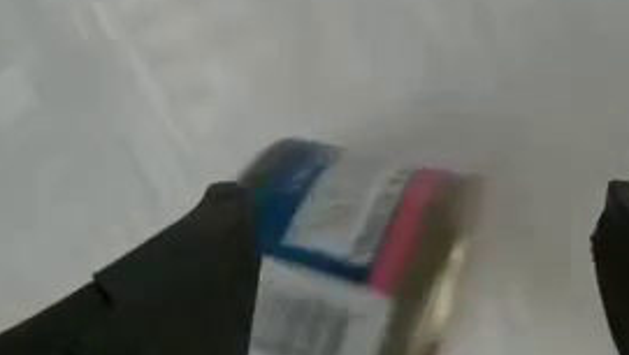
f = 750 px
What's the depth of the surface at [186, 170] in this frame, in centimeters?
22.3 cm.
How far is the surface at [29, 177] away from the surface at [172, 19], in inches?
2.5 in.
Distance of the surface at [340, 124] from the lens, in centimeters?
21.5 cm.
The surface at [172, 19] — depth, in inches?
8.8 in.
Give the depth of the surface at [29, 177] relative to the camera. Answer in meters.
0.230 m.
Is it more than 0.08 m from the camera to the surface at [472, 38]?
Yep.
